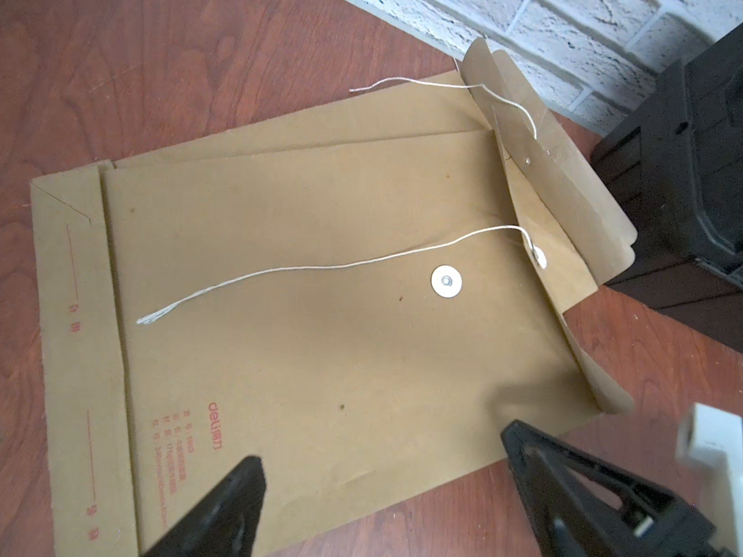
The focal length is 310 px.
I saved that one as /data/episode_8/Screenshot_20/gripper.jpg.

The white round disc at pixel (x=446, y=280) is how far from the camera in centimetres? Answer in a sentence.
It's about 25.4 cm away.

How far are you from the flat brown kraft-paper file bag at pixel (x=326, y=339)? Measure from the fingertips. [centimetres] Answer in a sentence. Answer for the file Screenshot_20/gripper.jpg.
The fingertips are 13.7 cm from the flat brown kraft-paper file bag at pixel (x=326, y=339).

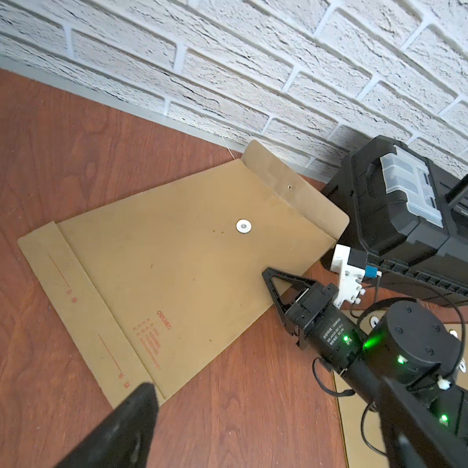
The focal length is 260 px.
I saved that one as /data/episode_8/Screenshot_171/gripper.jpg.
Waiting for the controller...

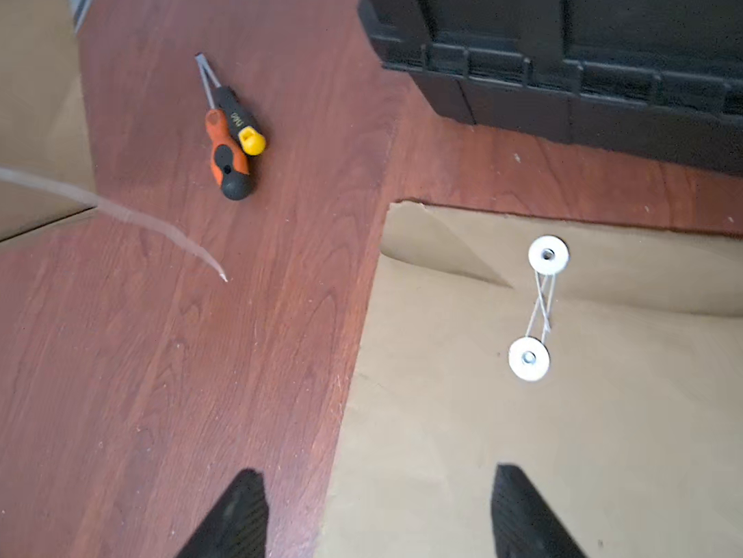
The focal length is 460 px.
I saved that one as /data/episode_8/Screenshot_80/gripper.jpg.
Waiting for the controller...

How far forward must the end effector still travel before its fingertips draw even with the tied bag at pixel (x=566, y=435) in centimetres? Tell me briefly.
Around 13.1 cm to go.

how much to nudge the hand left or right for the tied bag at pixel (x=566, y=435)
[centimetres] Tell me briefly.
Just about 10.7 cm to the right.

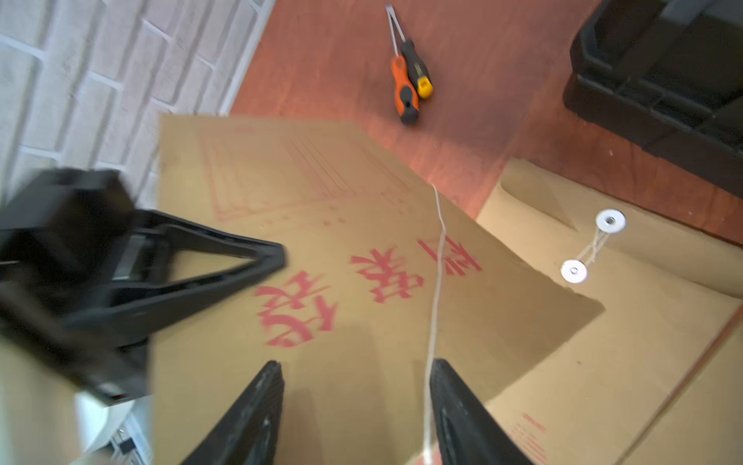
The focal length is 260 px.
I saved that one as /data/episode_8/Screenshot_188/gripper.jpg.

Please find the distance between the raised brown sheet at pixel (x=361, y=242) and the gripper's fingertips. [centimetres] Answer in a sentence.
The raised brown sheet at pixel (x=361, y=242) is 9.6 cm away.

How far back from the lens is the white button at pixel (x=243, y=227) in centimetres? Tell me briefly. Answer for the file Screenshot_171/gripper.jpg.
Depth: 44.8 cm.

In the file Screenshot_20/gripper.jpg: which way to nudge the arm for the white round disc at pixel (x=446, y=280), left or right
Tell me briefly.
Should be right.

